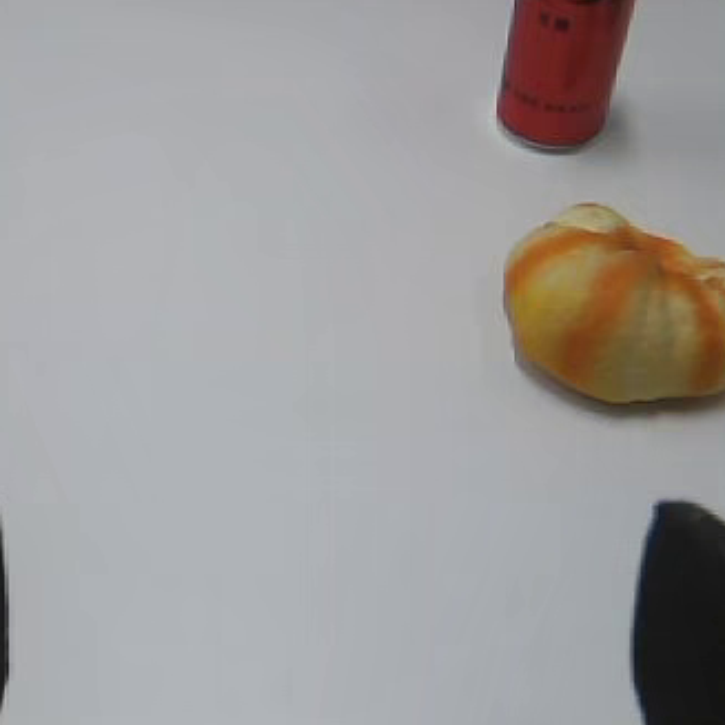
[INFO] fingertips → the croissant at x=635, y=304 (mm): 305
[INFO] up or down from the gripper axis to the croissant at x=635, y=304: down
